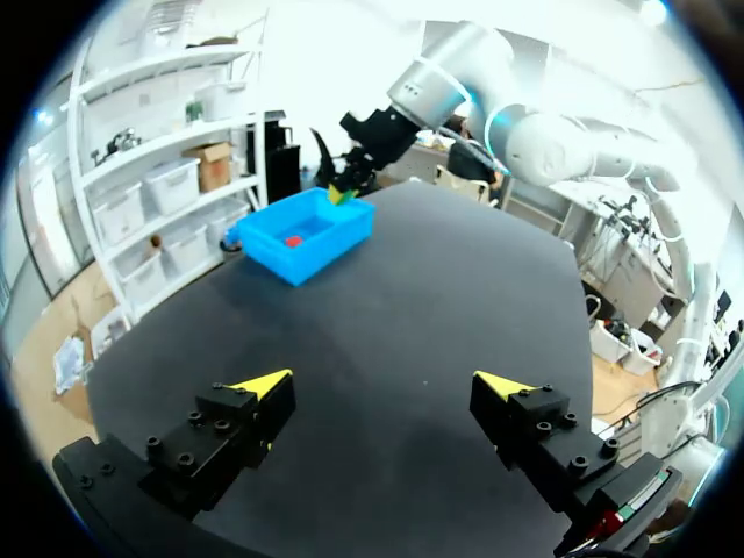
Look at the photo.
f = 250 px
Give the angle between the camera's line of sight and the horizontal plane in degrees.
~39 deg.
